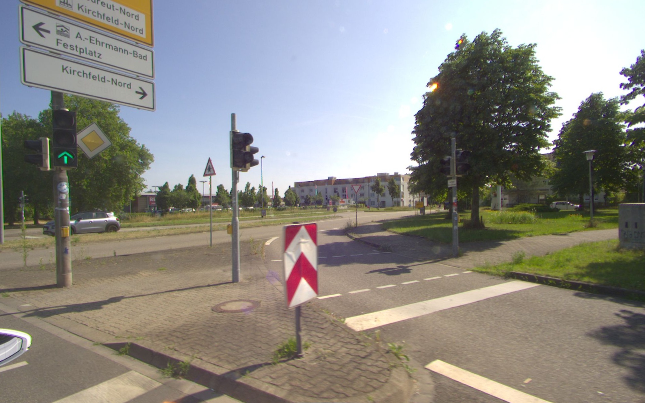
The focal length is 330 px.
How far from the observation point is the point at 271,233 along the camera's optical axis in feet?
70.4

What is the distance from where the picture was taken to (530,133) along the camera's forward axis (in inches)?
591

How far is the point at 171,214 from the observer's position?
5747 cm

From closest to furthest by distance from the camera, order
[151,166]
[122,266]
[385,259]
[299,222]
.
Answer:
[122,266] → [385,259] → [299,222] → [151,166]

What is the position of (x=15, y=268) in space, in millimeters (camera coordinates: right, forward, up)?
(-8370, 8974, -1579)

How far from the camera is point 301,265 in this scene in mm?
9550

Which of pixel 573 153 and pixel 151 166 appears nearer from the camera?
pixel 573 153

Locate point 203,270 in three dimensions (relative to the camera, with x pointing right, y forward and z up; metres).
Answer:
(-3.19, 8.81, -1.61)

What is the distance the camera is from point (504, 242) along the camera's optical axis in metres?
12.7

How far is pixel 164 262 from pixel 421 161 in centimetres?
2549

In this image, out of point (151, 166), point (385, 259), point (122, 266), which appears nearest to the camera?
point (122, 266)

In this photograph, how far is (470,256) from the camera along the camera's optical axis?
1039cm

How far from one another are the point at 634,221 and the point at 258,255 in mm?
11322

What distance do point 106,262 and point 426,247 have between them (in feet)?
35.5

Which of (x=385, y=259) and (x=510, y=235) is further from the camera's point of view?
(x=510, y=235)

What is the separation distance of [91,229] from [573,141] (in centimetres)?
4258

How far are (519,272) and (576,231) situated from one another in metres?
10.5

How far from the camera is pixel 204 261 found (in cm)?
982

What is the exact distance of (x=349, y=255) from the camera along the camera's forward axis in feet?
37.6

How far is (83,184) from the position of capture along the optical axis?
38262 millimetres

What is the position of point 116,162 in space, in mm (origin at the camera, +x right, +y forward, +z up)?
(-25784, 41154, 5407)

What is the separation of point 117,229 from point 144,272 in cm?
1782

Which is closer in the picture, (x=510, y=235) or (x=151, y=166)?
(x=510, y=235)
